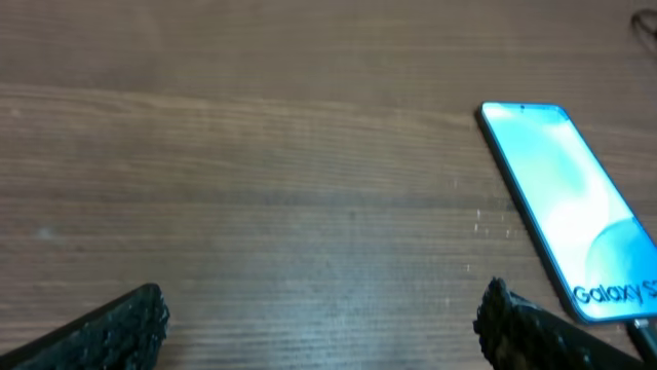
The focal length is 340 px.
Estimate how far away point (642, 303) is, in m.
0.177
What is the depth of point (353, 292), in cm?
16.4
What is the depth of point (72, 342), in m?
0.062
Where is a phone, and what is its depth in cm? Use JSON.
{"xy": [596, 248], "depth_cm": 19.2}
